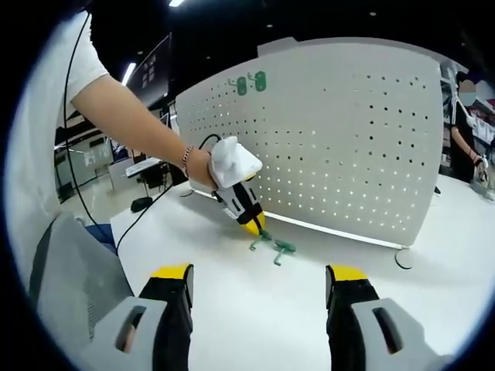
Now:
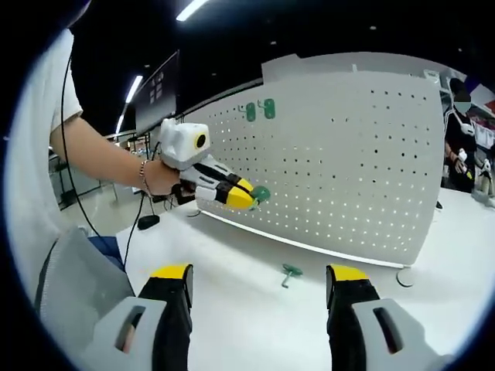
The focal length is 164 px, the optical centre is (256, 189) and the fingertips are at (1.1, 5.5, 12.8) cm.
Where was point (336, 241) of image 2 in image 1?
[330, 217]
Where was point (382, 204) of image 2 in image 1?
[379, 178]
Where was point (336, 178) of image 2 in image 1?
[331, 151]
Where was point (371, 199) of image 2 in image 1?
[367, 172]
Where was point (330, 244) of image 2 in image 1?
[325, 220]
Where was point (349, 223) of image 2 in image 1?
[345, 198]
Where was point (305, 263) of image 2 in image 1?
[298, 240]
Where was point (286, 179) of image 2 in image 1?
[278, 152]
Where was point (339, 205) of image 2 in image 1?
[334, 178]
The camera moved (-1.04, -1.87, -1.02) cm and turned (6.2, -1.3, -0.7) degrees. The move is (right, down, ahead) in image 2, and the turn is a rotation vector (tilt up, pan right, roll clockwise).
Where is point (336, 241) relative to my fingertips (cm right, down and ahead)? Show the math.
Same point in image 1: (330, 217)
Lens distortion: too large to triangulate
Depth by eye: about 30.9 cm
Right of the camera: about 17.0 cm
Down from the camera: about 11.1 cm
From the fingertips = (right, down, depth) - fingertips = (17.0, 11.1, 30.9) - (1.1, 5.5, 12.8) = (15.9, 5.6, 18.1) cm
Between the fingers? no
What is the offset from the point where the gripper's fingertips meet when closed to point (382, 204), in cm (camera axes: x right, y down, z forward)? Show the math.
Same point in image 1: (379, 178)
Lens distortion: too large to triangulate
Depth by eye: about 23.0 cm
Right of the camera: about 22.6 cm
Down from the camera: about 2.6 cm
From the fingertips = (right, down, depth) - fingertips = (22.6, 2.6, 23.0) - (1.1, 5.5, 12.8) = (21.5, -2.9, 10.2) cm
Between the fingers? no
